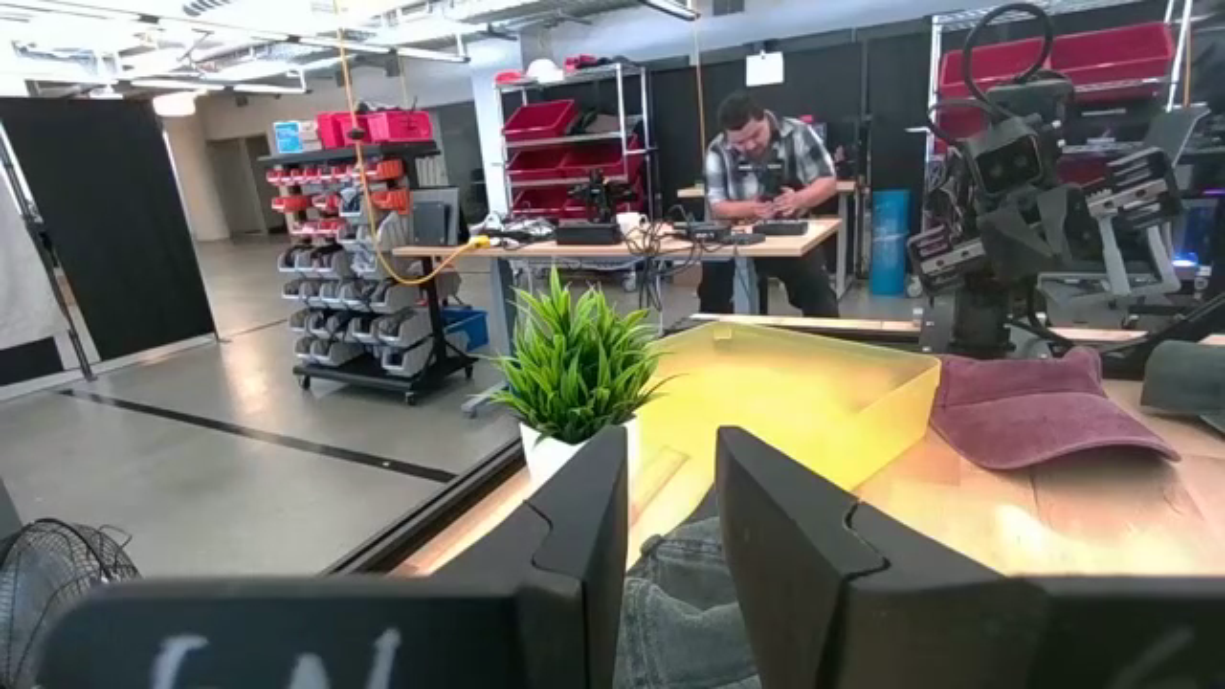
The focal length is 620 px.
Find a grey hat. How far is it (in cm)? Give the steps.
Location: (1183, 374)
Edge pixels: (1182, 414), (1192, 344)
Apparent span = √((1192 - 1182)² + (414 - 344)²) = 71 px
True span ≈ 6.4 cm
Distance = focal length × true span / apparent span = 620 × 6.4 / 71 = 55.9 cm
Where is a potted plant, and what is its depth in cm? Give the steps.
Location: (580, 366)
Edge pixels: (496, 361), (641, 404)
Apparent span = √((641 - 496)² + (404 - 361)²) = 151 px
True span ≈ 10.8 cm
Distance = focal length × true span / apparent span = 620 × 10.8 / 151 = 44.3 cm
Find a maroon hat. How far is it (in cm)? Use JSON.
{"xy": [1023, 412], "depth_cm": 48.6}
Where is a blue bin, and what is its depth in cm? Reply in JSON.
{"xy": [890, 201], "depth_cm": 391.6}
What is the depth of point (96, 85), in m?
4.612
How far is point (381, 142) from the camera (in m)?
3.024
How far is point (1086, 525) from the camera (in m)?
0.402
